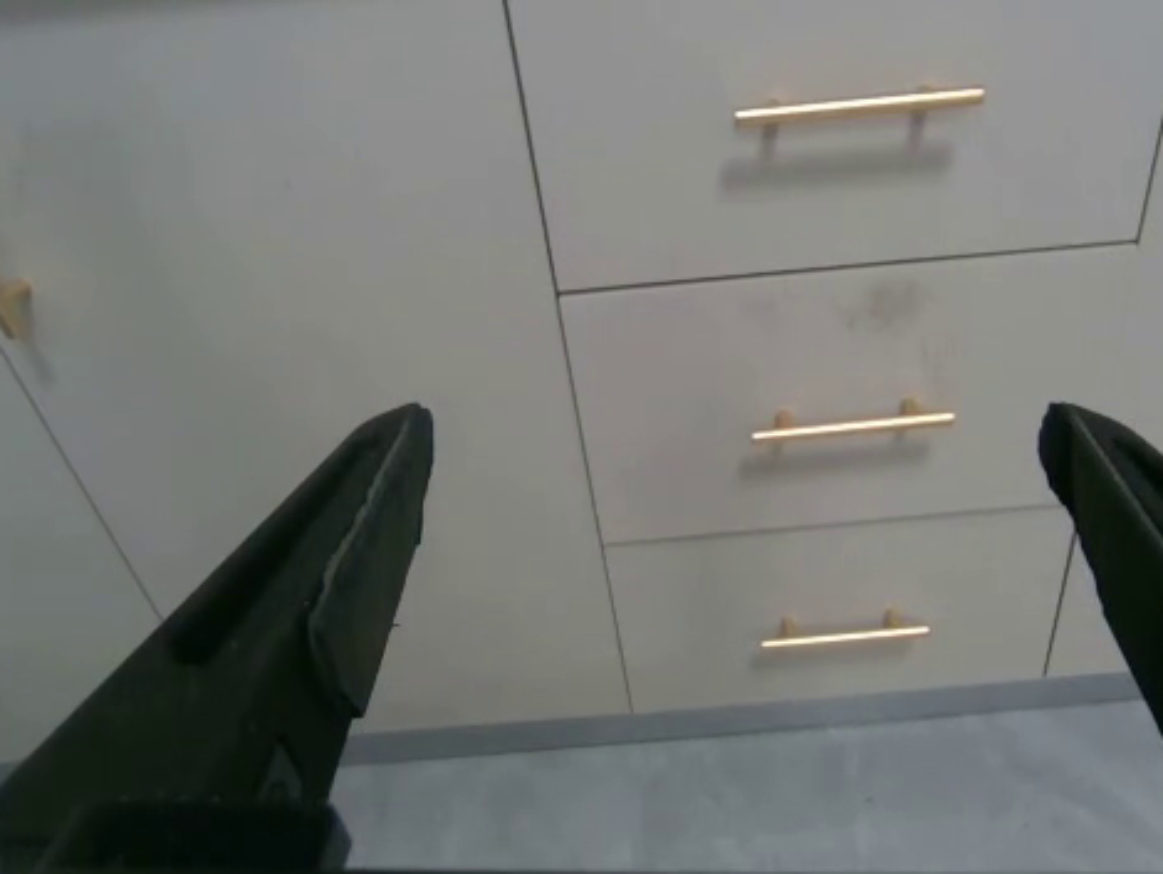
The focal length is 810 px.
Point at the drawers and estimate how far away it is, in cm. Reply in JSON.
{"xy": [849, 370], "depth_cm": 61.4}
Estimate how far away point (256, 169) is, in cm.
51.8
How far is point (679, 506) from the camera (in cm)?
67.9
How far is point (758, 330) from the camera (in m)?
0.593
